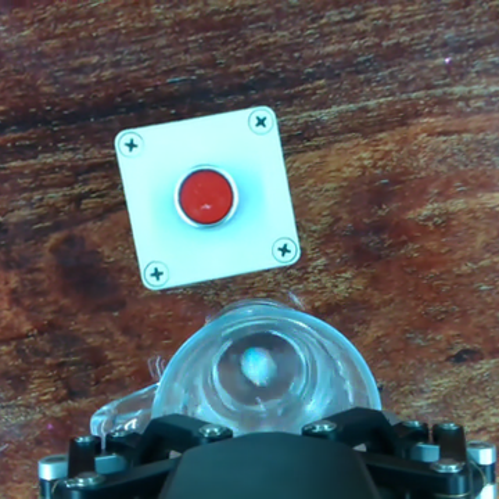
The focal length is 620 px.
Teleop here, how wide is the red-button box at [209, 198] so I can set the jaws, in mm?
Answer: 24 mm
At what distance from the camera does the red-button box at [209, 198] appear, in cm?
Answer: 27.4 cm
